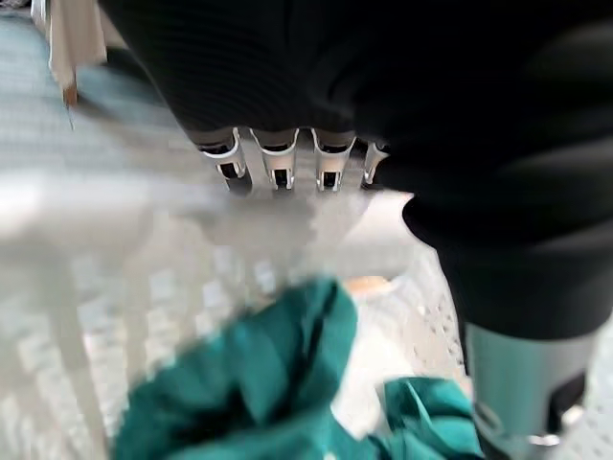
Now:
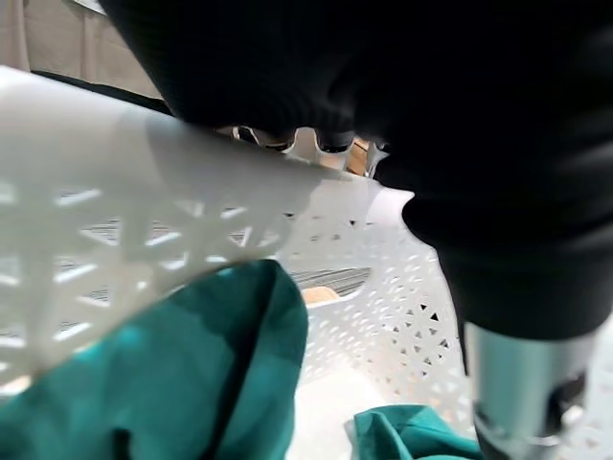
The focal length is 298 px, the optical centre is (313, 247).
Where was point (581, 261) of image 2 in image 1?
on the gripper
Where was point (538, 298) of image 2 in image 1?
on the gripper
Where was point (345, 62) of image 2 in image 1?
on the gripper
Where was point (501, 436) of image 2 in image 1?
on the gripper
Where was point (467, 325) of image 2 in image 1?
on the gripper
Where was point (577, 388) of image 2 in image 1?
on the gripper
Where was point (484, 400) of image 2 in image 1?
on the gripper
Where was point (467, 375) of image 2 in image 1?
on the gripper
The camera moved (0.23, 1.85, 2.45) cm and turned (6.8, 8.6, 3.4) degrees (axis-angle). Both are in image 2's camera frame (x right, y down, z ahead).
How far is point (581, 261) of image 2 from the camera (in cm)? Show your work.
Same point in image 1: it moves with the camera, so can't triangulate
Depth by eye ≈ 4.5 cm
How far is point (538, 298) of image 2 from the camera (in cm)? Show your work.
Same point in image 1: it moves with the camera, so can't triangulate
Depth by eye ≈ 4.8 cm
